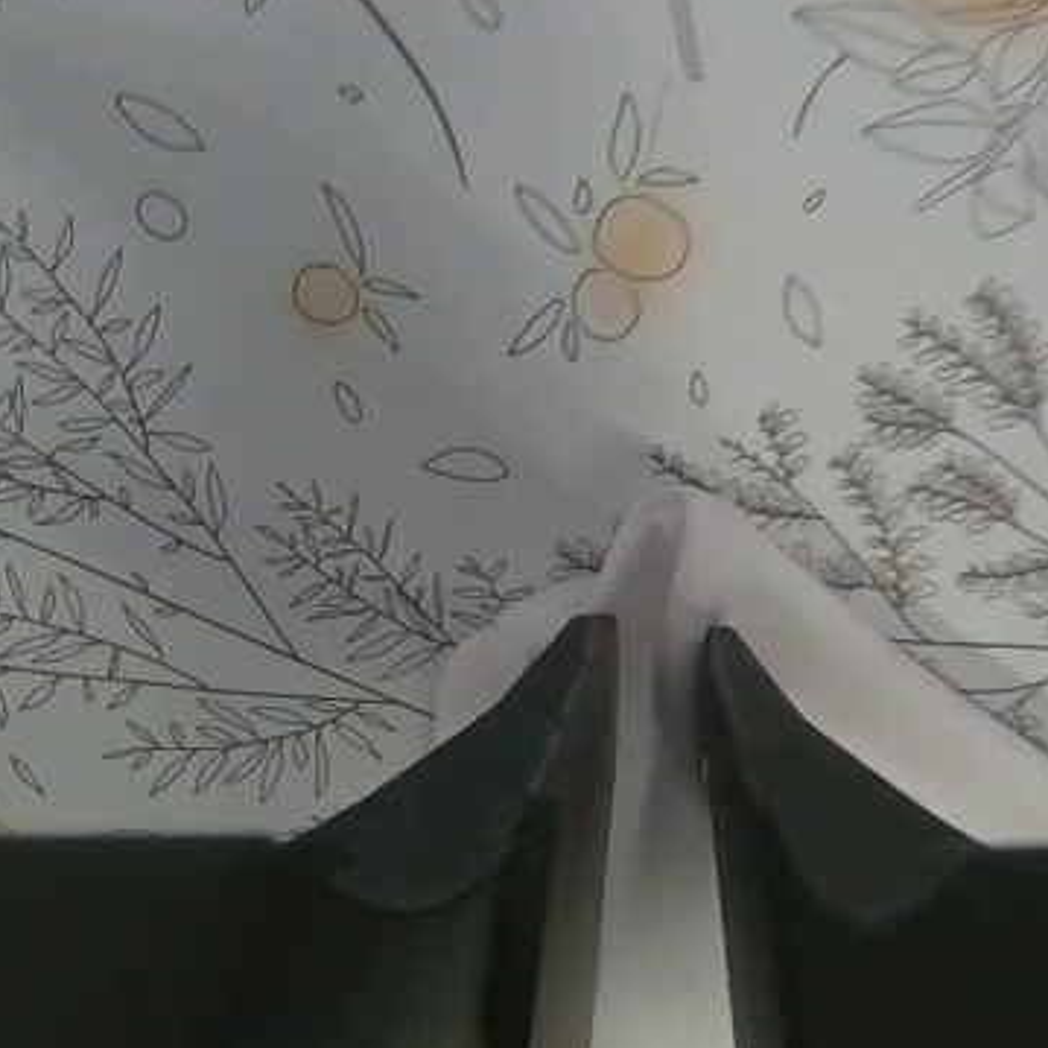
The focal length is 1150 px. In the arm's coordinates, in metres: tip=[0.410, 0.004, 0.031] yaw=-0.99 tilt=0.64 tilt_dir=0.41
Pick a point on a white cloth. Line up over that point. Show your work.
White cloth: pixel (690, 567)
Spot straight below the gripper: (640, 612)
Gap right in the image ≈ 0.007 m
Gap up in the image ≈ 0.006 m
Image right, in the arm's axes = (cos(yaw), sin(yaw)) = (cos(-0.99), sin(-0.99)) = (0.549, -0.836)
Image up, in the arm's axes = (-sin(yaw), cos(yaw)) = (0.836, 0.549)
Move = gap right × image right + gap up × image up = 0.007 × (0.549, -0.836) + 0.006 × (0.836, 0.549) = (0.009, -0.003) m
Goal = tip + move = (0.410, 0.004) + (0.009, -0.003) = (0.419, 0.001) m
Distance to move = √(0.009² + (-0.003)²) = 0.009 m
Lined up before the move (within 0.02 m)? 0.009 < 0.02, so yes
